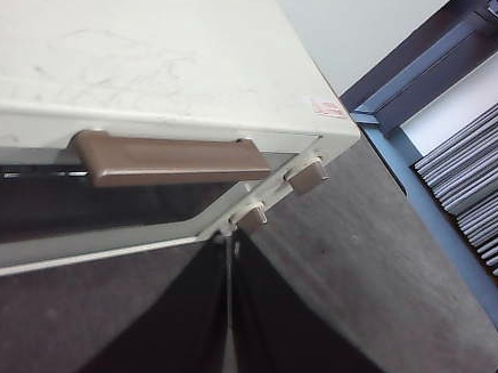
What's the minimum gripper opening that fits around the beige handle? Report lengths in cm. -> 2.5 centimeters
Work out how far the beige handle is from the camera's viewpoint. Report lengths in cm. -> 27.2 centimeters
